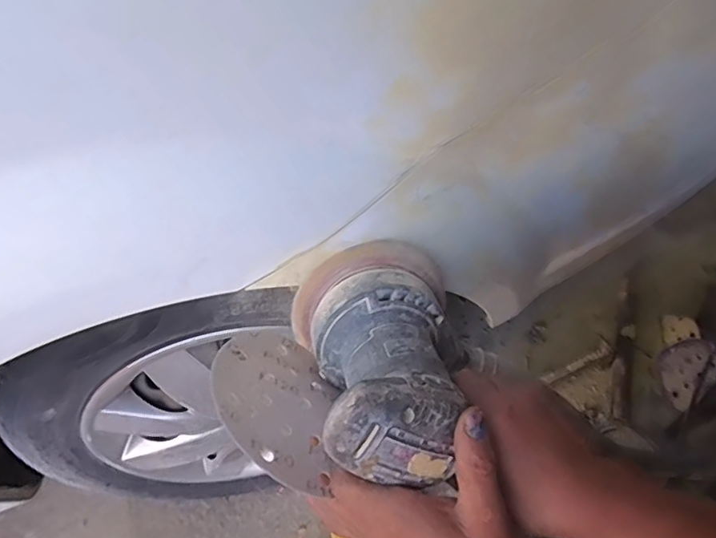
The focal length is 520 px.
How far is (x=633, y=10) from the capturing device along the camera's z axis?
0.456 m

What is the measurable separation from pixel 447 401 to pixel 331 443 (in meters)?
0.078

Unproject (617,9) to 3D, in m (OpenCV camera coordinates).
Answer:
(0.253, -0.252, 0.455)

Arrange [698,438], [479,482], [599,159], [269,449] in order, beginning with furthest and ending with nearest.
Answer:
[698,438] → [599,159] → [269,449] → [479,482]

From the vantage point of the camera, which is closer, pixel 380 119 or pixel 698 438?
pixel 380 119

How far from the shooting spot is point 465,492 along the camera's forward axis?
32.8cm

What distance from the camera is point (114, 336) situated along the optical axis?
1.818 feet

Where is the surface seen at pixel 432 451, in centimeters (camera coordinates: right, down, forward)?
(5.0, 11.5, 33.4)

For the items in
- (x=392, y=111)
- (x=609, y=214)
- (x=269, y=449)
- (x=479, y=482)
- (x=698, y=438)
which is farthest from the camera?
(x=698, y=438)

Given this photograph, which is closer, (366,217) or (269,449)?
(269,449)

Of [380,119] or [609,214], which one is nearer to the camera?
[380,119]

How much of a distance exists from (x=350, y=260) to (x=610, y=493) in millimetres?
261

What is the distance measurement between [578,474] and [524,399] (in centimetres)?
5.8

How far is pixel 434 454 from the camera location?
33.5cm

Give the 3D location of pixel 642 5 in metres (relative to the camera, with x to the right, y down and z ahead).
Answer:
(0.277, -0.256, 0.452)

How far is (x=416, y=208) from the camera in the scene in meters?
0.460

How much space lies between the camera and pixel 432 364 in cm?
37.1

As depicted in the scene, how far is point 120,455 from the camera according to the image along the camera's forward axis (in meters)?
0.739

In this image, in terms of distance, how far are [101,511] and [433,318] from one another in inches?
34.34

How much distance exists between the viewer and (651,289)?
1.061 m

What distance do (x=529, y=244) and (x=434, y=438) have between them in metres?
0.341

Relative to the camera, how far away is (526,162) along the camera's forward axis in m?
0.498

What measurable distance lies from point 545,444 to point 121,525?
2.933 ft
